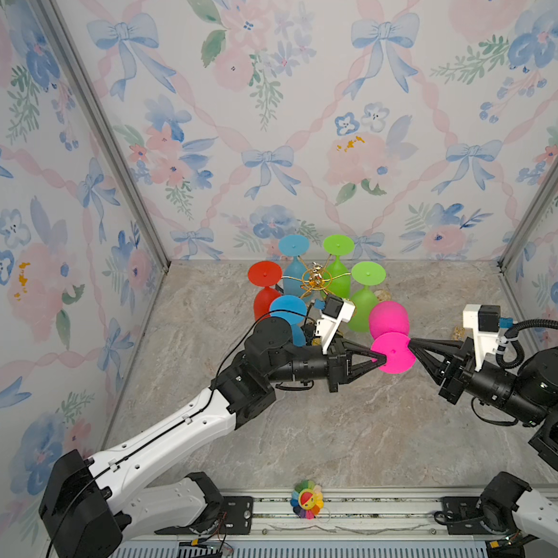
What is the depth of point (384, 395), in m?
0.933
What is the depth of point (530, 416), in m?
0.492
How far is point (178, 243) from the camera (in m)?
1.208
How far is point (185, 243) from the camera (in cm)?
121.0
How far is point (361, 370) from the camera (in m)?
0.601
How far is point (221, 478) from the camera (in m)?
0.809
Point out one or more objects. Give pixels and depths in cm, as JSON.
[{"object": "rainbow flower toy", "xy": [307, 500], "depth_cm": 76.6}]
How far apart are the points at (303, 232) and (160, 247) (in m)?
0.486
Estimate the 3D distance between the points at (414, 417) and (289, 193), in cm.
71.4
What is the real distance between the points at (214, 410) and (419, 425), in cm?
57.3
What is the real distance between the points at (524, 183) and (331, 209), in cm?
56.8
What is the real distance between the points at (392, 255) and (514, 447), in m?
0.685
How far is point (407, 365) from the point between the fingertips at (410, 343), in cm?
4.2
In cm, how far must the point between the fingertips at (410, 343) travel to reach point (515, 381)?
15.8
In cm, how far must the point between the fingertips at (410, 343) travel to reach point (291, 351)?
20.4
